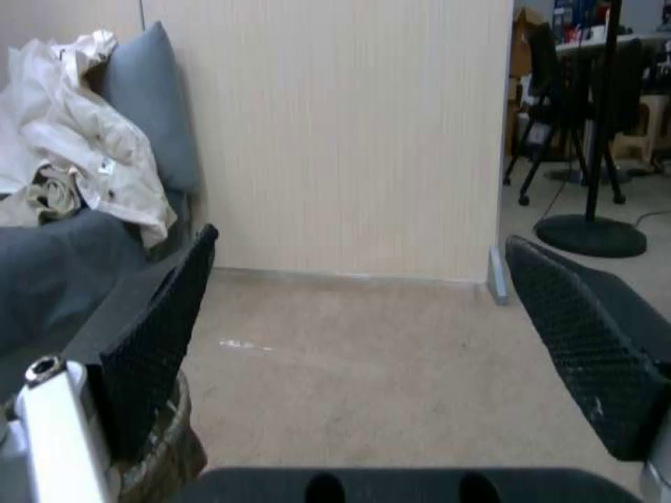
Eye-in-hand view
Q1. Point <550, 383> closer than point <430, 142>?
Options: Yes | No
A1. Yes

Q2. Tell me which of point <22, 272> and point <261, 159> is more distant from the lens.
Options: point <22, 272> | point <261, 159>
A2. point <261, 159>

Q3. hey which is further back, point <278, 147> or point <563, 144>
Options: point <563, 144> | point <278, 147>
A3. point <563, 144>

Q4. From the camera, how far is point <411, 132>?
Options: 167.4 centimetres | 113.2 centimetres | 76.6 centimetres
A4. 113.2 centimetres

Q5. how far point <22, 272> from point <430, 142>
Options: 81.3 centimetres | 57.7 centimetres | 114.5 centimetres | 161.4 centimetres
A5. 114.5 centimetres

Q6. What distance separates point <550, 383> from point <411, 132>?
Options: 109.7 centimetres | 41.8 centimetres | 67.8 centimetres | 25.8 centimetres
A6. 67.8 centimetres

